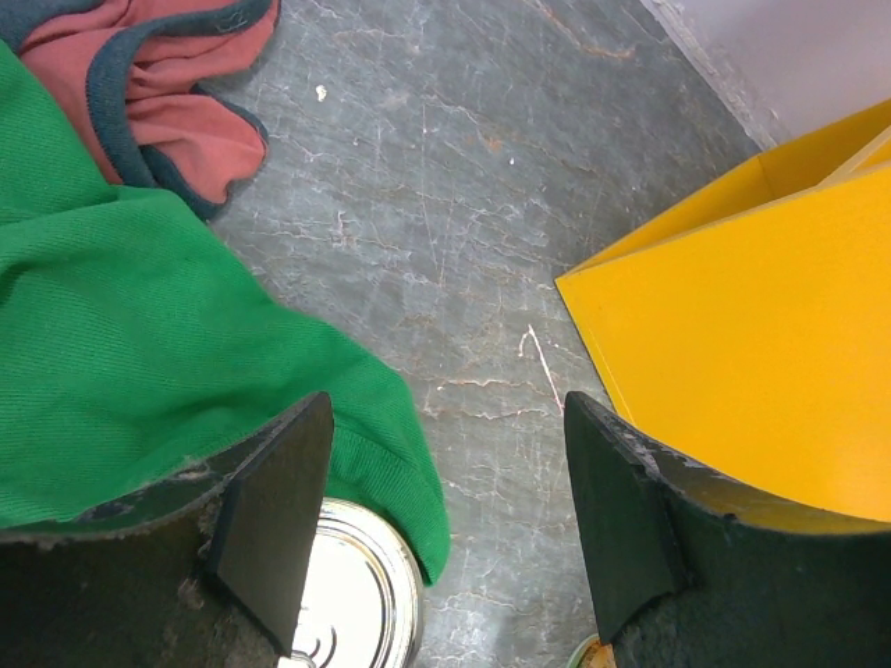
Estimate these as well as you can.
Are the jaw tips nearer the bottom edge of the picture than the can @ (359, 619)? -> No.
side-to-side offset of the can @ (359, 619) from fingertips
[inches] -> Just about 1.2 inches left.
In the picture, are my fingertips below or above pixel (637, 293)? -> In the picture, the fingertips are below pixel (637, 293).
